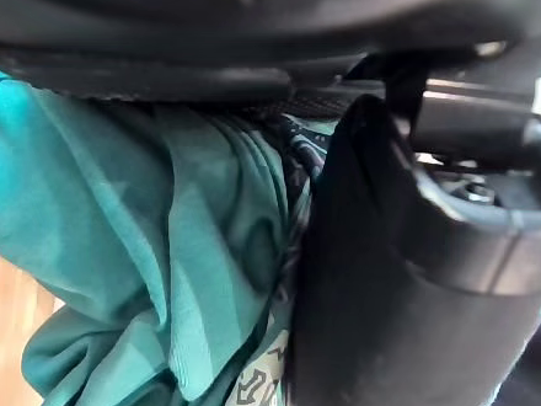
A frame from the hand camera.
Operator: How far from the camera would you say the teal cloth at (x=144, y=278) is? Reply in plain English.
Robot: Seen from the camera, the teal cloth at (x=144, y=278) lies at a depth of 0.074 metres.
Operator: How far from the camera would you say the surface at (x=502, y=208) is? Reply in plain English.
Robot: Seen from the camera, the surface at (x=502, y=208) lies at a depth of 0.054 metres.
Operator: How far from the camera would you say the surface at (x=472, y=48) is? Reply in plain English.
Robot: Seen from the camera, the surface at (x=472, y=48) lies at a depth of 0.057 metres.
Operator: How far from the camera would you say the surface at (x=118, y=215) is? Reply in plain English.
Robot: Seen from the camera, the surface at (x=118, y=215) lies at a depth of 0.073 metres.
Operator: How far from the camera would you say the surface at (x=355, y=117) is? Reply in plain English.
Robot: Seen from the camera, the surface at (x=355, y=117) lies at a depth of 0.068 metres.
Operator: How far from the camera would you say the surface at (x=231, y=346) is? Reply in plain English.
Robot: Seen from the camera, the surface at (x=231, y=346) lies at a depth of 0.077 metres.
